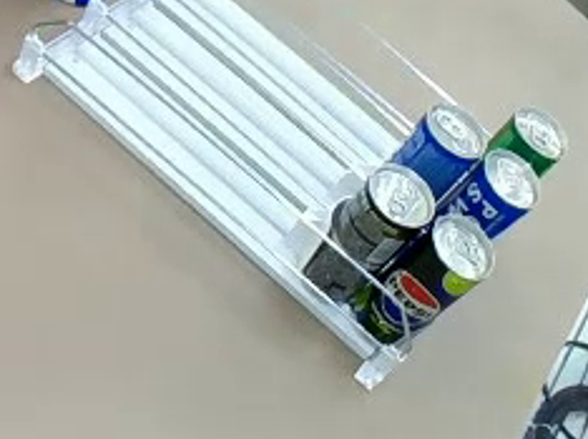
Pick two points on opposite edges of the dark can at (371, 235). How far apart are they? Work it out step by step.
Actual size ≈ 5.3 cm
Edges: (340, 204), (393, 257)
Size in pixels = √((393 - 340)² + (257 - 204)²) = 75 px
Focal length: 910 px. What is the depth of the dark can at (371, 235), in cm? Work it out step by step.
Depth = focal length · actual size / size in pixels = 910 · 5.3 / 75 = 64.3 cm
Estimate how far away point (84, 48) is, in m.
0.74
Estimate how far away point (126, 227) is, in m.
0.67
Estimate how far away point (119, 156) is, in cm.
70.4
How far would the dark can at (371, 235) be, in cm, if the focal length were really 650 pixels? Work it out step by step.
Depth = focal length · actual size / size in pixels = 650 · 5.3 / 75 = 45.9 cm
